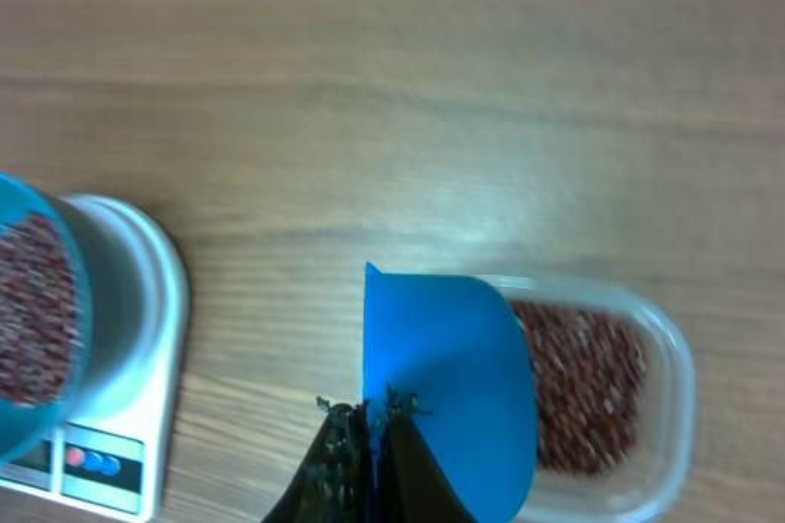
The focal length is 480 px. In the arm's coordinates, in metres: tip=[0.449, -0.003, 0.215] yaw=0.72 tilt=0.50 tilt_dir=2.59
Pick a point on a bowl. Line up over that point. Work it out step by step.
Bowl: at (620, 498)
Going straight down, the gripper lands at: (436, 323)
Error right in the picture ≈ 0.094 m
Error up in the picture ≈ -0.077 m
Picture right, in the arm's axes = (cos(yaw), sin(yaw)) = (cos(0.72), sin(0.72)) = (0.752, 0.659)
Picture up, in the arm's axes = (-sin(yaw), cos(yaw)) = (-0.659, 0.752)
Move = error right × picture right + error up × picture up = 0.094 × (0.752, 0.659) + (-0.077) × (-0.659, 0.752) = (0.121, 0.004) m
New position = tip + move = (0.449, -0.003) + (0.121, 0.004) = (0.570, 0.001) m
Distance to move = √(0.121² + 0.004²) = 0.121 m
Lined up before moving (within 0.02 m)? 0.121 ≥ 0.02, so no
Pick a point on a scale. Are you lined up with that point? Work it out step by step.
Scale: at (92, 469)
Going straight down, the gripper lands at: (436, 323)
Error right in the picture ≈ -0.241 m
Error up in the picture ≈ -0.108 m
Picture right, in the arm's axes = (cos(yaw), sin(yaw)) = (cos(0.72), sin(0.72)) = (0.752, 0.659)
Picture up, in the arm's axes = (-sin(yaw), cos(yaw)) = (-0.659, 0.752)
Move = error right × picture right + error up × picture up = -0.241 × (0.752, 0.659) + (-0.108) × (-0.659, 0.752) = (-0.110, -0.240) m
New position = tip + move = (0.449, -0.003) + (-0.110, -0.240) = (0.339, -0.243) m
Distance to move = √((-0.110)² + (-0.240)²) = 0.264 m
Lined up (within 0.02 m)? 0.264 ≥ 0.02, so no
